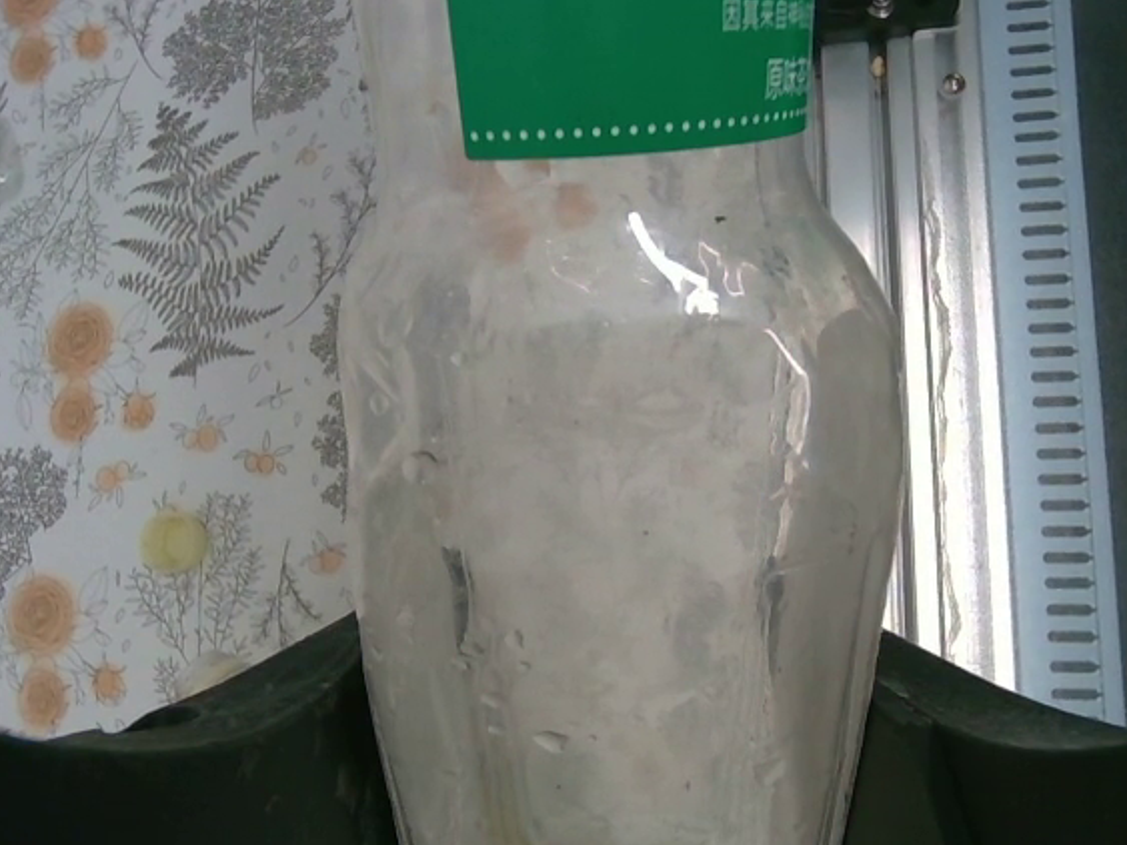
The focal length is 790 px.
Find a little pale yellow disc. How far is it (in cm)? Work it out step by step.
Pixel: (173, 537)
Endpoints: (174, 507), (174, 573)
Size in pixels = 573 - 507 = 66 px
Real size ≈ 3.4 cm
Distance = focal length * real size / size in pixels = 790 * 3.4 / 66 = 40.7 cm
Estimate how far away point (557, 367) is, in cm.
6.6
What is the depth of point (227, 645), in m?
0.384
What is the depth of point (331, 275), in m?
0.400
